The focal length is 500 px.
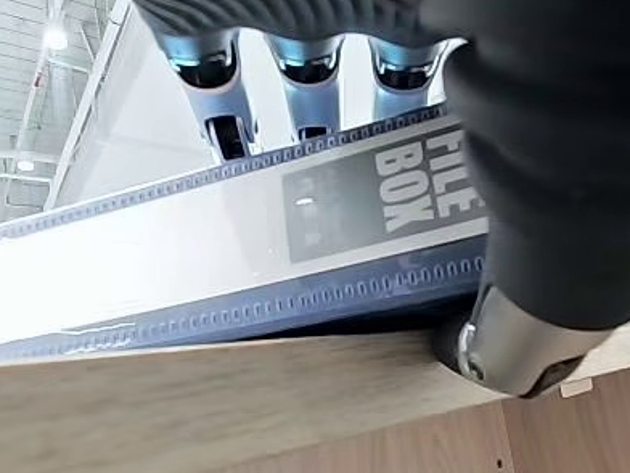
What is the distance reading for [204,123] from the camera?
0.144m

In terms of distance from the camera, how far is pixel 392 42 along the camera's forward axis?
11.4 centimetres

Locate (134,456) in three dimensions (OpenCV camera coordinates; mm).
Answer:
(-28, 34, 75)

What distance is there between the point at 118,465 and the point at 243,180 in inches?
2.87

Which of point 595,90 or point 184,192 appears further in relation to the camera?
point 184,192

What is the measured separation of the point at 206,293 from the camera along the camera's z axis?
0.365ft

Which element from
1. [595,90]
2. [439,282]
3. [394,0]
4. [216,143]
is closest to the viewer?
[595,90]

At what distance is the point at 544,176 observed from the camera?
60mm

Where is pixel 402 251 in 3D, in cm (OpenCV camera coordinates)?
(1.8, 0.3, 10.3)

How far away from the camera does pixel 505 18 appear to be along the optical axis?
57 millimetres

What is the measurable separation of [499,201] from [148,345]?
79 millimetres

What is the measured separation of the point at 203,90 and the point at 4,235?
6.5cm

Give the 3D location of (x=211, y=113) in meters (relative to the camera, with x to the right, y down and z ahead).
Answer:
(-0.027, -0.032, 0.141)

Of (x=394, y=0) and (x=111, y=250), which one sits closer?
(x=394, y=0)

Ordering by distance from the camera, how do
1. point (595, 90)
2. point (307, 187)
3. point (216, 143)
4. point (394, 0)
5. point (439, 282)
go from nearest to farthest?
point (595, 90)
point (394, 0)
point (439, 282)
point (307, 187)
point (216, 143)

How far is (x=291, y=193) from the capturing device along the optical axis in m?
0.121

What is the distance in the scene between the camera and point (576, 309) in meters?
0.071

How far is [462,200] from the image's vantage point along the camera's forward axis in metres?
0.104

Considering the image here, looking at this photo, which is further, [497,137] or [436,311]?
[436,311]

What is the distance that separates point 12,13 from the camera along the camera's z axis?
7.811 ft

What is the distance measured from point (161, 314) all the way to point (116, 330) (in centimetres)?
1.1
